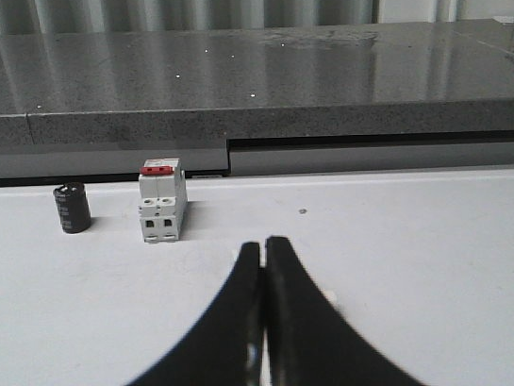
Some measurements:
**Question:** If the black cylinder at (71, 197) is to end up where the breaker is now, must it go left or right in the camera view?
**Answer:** Right

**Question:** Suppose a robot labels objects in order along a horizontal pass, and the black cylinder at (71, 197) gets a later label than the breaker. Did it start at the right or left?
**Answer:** Right

